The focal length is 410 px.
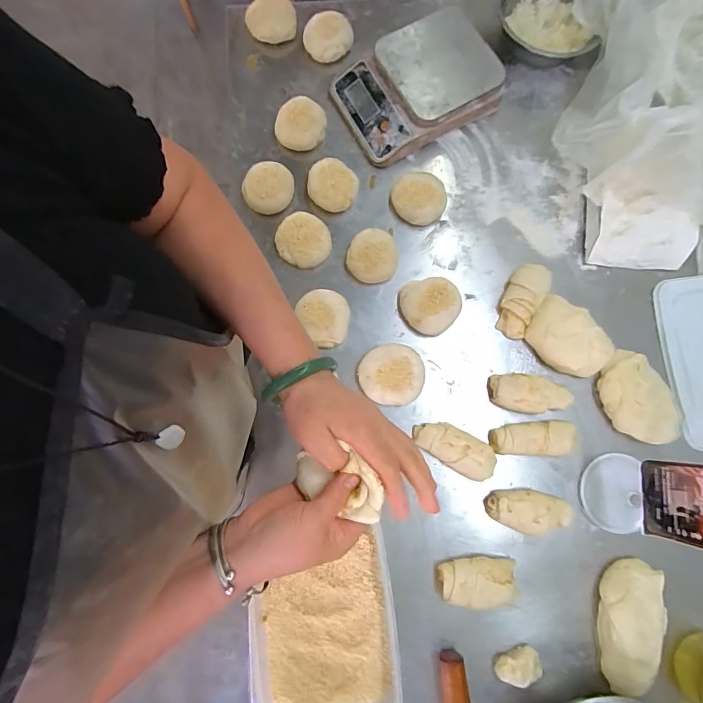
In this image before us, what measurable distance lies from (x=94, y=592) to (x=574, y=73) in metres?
0.838

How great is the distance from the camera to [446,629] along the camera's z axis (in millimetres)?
498

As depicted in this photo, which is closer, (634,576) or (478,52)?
(634,576)

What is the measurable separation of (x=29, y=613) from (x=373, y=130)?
62.5cm

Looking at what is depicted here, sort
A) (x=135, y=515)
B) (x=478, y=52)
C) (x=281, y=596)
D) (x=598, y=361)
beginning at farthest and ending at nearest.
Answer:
(x=478, y=52), (x=598, y=361), (x=281, y=596), (x=135, y=515)

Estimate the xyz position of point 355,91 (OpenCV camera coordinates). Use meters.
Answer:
(0.006, -0.377, 0.602)

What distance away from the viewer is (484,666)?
0.496 metres

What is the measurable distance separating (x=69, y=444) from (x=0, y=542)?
0.047m

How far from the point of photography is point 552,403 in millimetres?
522

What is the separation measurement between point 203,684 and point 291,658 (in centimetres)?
97.4

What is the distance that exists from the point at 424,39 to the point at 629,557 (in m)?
0.732

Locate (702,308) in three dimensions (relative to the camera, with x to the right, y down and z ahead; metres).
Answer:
(0.479, -0.058, 0.570)

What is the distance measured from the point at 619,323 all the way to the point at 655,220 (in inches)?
5.68

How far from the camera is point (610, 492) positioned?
1.727ft

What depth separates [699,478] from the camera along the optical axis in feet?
1.308

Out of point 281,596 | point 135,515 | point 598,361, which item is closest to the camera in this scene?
point 135,515

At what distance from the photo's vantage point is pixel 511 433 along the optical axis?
1.705 feet

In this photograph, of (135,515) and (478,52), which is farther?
(478,52)

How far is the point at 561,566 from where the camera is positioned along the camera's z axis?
518mm

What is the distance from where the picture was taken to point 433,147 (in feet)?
2.038

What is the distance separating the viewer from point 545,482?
534 mm

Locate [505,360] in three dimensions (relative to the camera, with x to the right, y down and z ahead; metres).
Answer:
(0.208, 0.012, 0.564)
